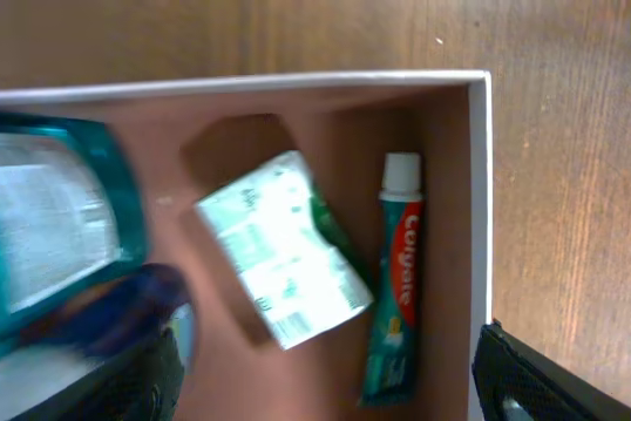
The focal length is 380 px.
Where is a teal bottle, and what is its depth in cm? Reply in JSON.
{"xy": [35, 229], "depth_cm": 12.8}
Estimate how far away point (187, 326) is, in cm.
20.4
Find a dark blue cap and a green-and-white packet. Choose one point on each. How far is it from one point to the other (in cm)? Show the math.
Dark blue cap: pixel (119, 311), depth ~ 16.3 cm
Green-and-white packet: pixel (286, 249), depth ~ 17.5 cm
Gap across the image ~ 7.5 cm
Depth gap = 17.5 - 16.3 = 1.2 cm
Total distance = sqrt(gap across the image**2 + depth gap**2) = sqrt(7.5**2 + 1.2**2) = 7.6 cm
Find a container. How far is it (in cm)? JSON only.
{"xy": [479, 201], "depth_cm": 12.3}
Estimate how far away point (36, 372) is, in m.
0.117
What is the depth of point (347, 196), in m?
0.205
